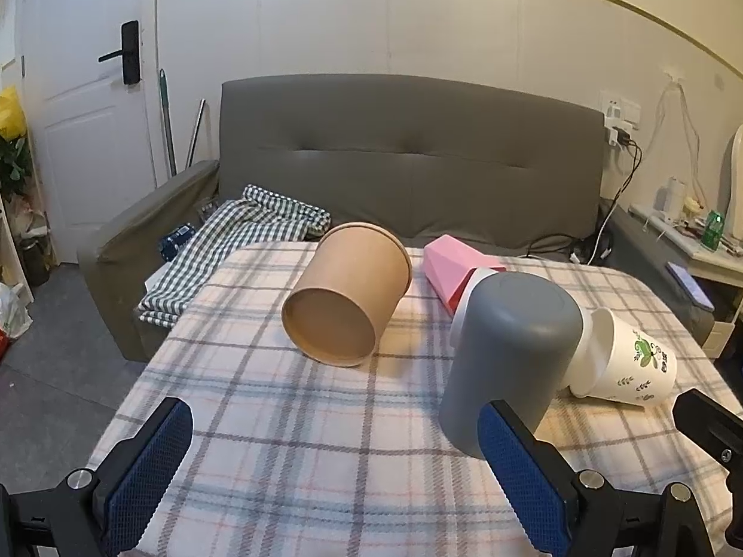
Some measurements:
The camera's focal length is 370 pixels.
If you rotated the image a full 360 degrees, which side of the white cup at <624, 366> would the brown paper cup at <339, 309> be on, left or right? left
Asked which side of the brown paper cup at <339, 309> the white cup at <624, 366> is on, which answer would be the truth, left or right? right
